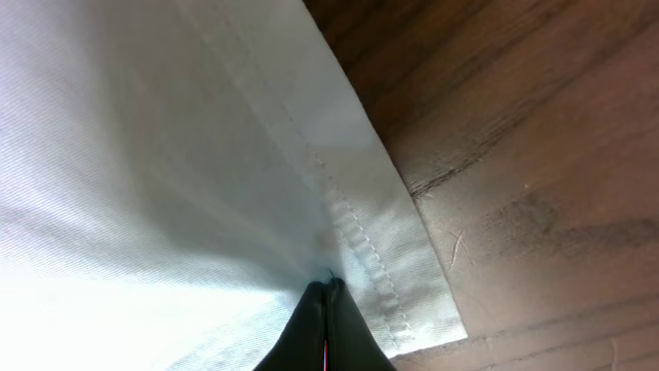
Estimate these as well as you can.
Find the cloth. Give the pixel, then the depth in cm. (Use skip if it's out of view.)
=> (155, 155), 8 cm
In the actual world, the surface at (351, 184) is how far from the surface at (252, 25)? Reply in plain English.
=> ~4 cm
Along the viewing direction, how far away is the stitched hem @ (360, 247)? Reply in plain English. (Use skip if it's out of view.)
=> Roughly 9 cm.
